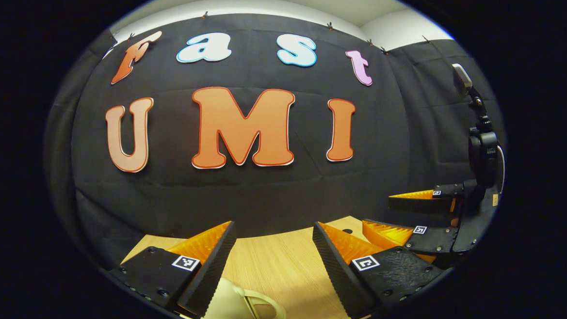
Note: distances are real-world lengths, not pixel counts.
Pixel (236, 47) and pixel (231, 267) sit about 95.5 cm from each other.
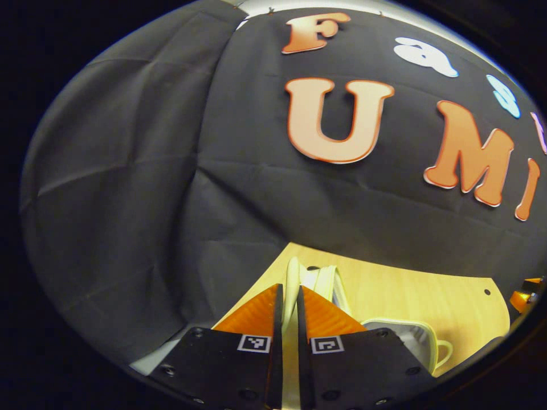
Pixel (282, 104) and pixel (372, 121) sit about 28.7 cm from each other.
